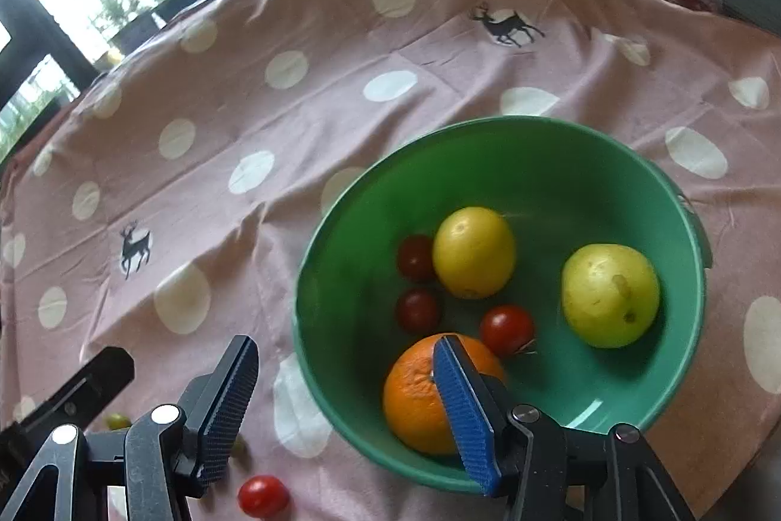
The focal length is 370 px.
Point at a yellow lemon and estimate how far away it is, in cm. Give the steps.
Position in the image: (473, 252)
Edges: (474, 206), (474, 299)
Size in the image = 299 - 206 = 93 px
Physical size ≈ 5.4 cm
Depth = focal length × physical size / size in the image = 370 × 5.4 / 93 = 21.5 cm
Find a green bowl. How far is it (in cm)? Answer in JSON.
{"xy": [500, 161], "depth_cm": 21.9}
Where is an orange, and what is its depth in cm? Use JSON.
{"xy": [410, 400], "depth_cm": 15.9}
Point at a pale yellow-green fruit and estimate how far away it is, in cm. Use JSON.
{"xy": [610, 296], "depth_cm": 13.9}
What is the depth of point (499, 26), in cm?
41.1
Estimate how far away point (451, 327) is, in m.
0.221
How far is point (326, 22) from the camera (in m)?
0.497
